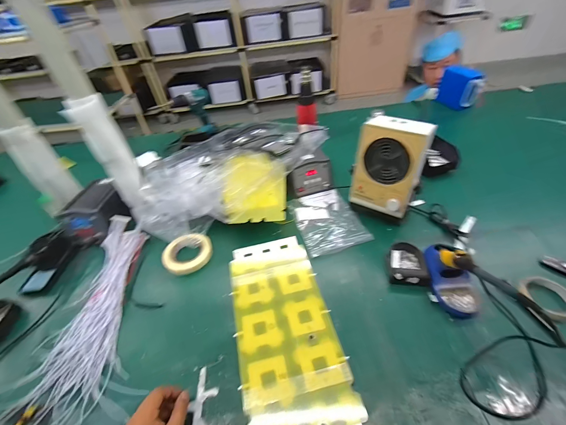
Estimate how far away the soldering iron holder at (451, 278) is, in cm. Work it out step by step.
Edge pixels: (437, 243), (463, 319)
Physical span: about 16.3 cm
Apparent span = sqrt((463 - 437)^2 + (319 - 243)^2) = 80 px
Focal length: about 260 px
Depth = focal length * physical span / apparent span = 260 * 16.3 / 80 = 53.0 cm
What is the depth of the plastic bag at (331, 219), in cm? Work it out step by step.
Edge pixels: (306, 250), (367, 229)
Physical span: about 18.0 cm
Apparent span = sqrt((367 - 306)^2 + (250 - 229)^2) = 65 px
Depth = focal length * physical span / apparent span = 260 * 18.0 / 65 = 72.0 cm
